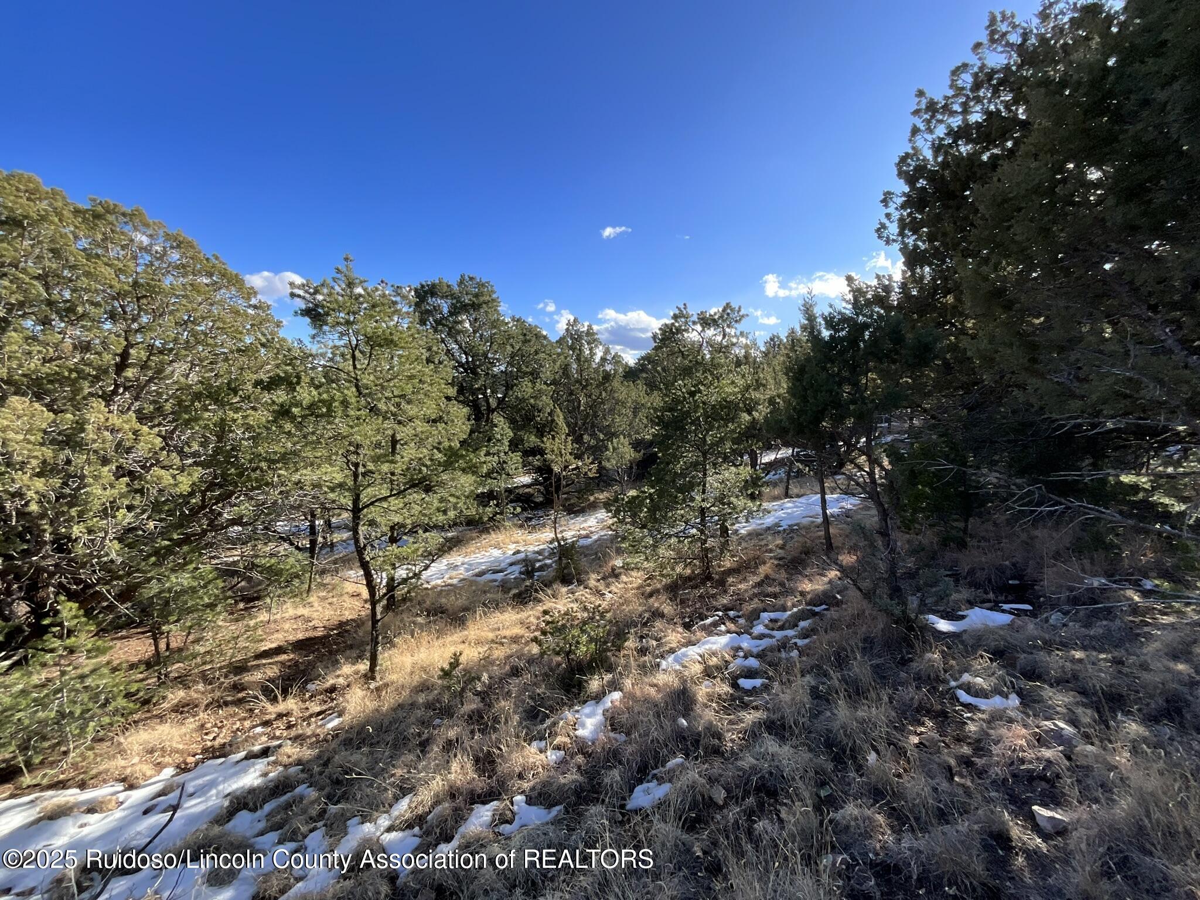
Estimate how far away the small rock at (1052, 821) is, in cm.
214.8
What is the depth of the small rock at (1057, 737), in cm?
267.6
